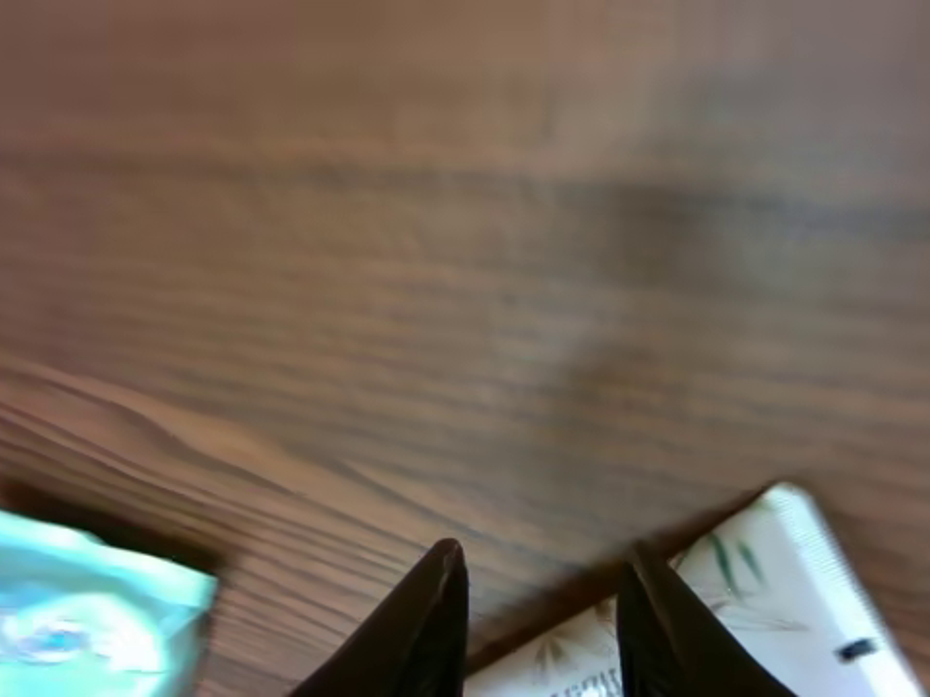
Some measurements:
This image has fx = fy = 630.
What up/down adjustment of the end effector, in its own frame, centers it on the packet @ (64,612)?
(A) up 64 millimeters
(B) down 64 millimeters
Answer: (B) down 64 millimeters
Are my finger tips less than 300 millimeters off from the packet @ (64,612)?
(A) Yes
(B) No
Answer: (A) Yes
